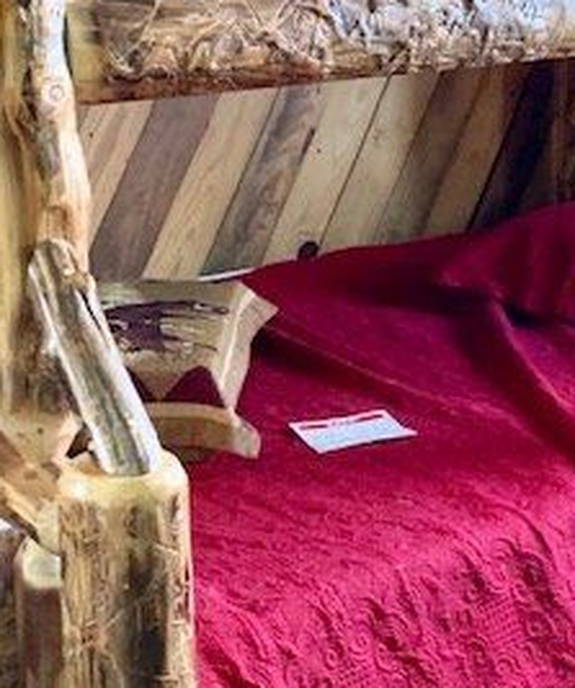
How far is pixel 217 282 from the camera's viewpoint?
239cm

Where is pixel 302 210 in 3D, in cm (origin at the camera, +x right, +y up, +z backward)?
(3, 27, -310)

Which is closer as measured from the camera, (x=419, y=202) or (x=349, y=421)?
(x=349, y=421)

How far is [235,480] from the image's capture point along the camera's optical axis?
1.96 metres

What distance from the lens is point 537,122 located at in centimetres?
334

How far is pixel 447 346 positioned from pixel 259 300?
0.34 metres

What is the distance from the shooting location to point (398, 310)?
8.77 feet

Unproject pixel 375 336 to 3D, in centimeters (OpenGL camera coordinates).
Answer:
(14, 1, -253)

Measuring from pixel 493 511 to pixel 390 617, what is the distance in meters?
0.22

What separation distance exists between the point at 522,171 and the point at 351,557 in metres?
1.77

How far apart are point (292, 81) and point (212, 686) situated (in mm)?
644

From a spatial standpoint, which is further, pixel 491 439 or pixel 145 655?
pixel 491 439

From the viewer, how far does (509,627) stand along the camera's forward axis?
5.95ft

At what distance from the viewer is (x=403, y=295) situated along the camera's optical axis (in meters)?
2.77

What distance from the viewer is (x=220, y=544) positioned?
1790 mm

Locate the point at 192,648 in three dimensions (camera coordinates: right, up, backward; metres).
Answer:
(-0.09, -0.27, -1.45)

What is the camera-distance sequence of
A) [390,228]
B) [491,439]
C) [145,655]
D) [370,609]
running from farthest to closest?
[390,228] → [491,439] → [370,609] → [145,655]

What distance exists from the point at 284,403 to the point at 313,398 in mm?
48

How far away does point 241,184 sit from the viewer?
9.78 feet

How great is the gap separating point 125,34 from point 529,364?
3.21 feet

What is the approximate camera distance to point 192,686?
1448 mm

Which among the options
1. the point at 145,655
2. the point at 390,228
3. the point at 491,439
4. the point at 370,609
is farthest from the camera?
the point at 390,228

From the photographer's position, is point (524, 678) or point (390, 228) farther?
point (390, 228)
